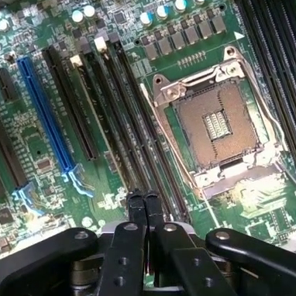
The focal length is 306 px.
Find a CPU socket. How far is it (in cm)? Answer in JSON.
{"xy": [221, 129], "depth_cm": 22.9}
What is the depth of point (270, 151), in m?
0.227
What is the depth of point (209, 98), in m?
0.225
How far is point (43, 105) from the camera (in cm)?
22.4
